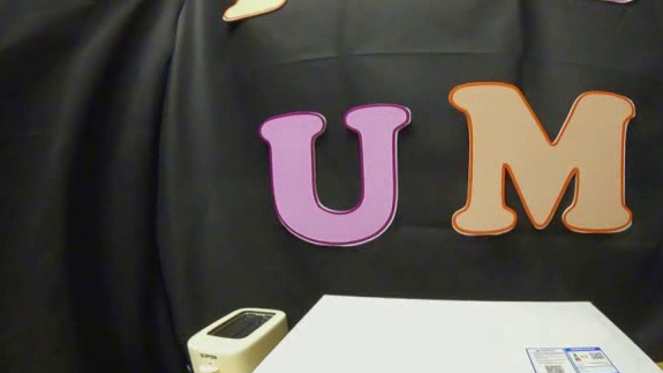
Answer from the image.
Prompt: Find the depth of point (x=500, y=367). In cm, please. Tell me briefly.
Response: Relative to the camera, point (x=500, y=367) sits at a depth of 25.0 cm.

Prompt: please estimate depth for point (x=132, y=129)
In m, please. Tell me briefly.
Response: Relative to the camera, point (x=132, y=129) sits at a depth of 0.794 m.

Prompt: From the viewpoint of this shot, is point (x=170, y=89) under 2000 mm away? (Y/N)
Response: Y

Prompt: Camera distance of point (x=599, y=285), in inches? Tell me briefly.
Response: Seen from the camera, point (x=599, y=285) lies at a depth of 20.6 in.

